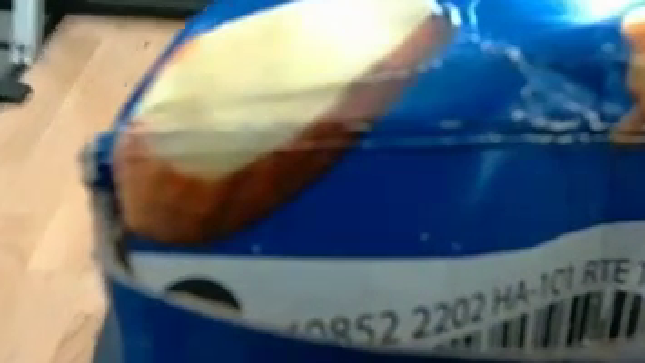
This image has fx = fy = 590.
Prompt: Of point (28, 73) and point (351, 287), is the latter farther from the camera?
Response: No

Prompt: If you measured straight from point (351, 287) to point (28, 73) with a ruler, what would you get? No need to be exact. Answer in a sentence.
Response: The estimated distance from point (28, 73) to point (351, 287) is 65 cm.

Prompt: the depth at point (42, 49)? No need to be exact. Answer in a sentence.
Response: The distance from the camera to point (42, 49) is 66 cm.

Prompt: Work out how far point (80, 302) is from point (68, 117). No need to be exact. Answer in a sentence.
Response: The real-world distance between point (80, 302) and point (68, 117) is approximately 22 cm.

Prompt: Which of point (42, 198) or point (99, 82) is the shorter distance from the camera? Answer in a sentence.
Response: Out of point (42, 198) and point (99, 82), closest to the camera is point (42, 198).

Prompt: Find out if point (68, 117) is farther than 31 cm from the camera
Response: Yes

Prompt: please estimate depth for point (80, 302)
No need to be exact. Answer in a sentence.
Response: From where the picture was taken, point (80, 302) is about 42 cm away.

